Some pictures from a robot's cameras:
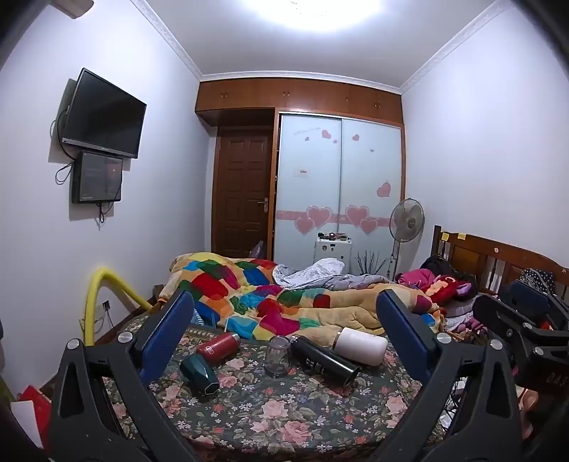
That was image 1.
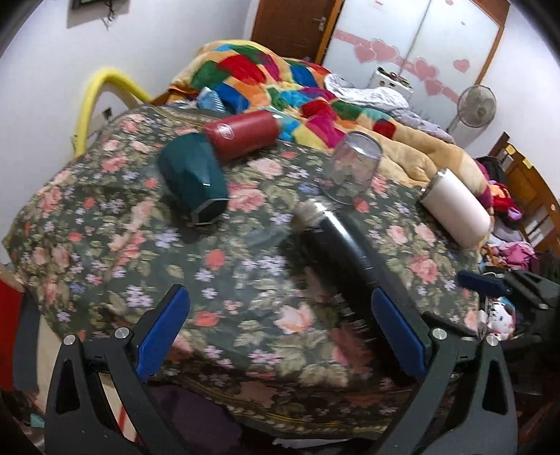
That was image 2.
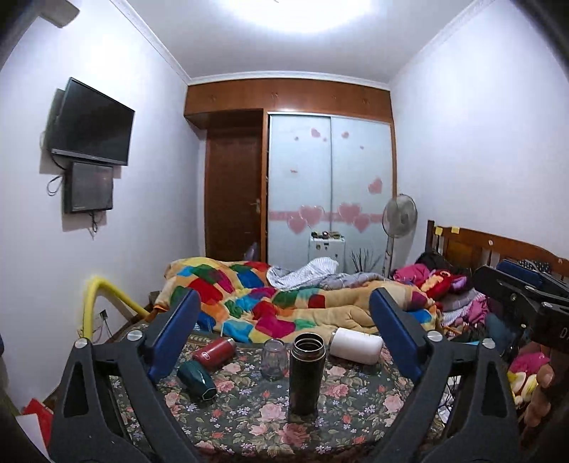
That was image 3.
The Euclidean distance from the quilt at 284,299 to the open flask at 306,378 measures 0.733 m.
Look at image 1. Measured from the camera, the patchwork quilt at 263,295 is 1.052 m away.
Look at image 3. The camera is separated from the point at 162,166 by 1.919 m.
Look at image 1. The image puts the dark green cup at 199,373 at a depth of 0.372 m.
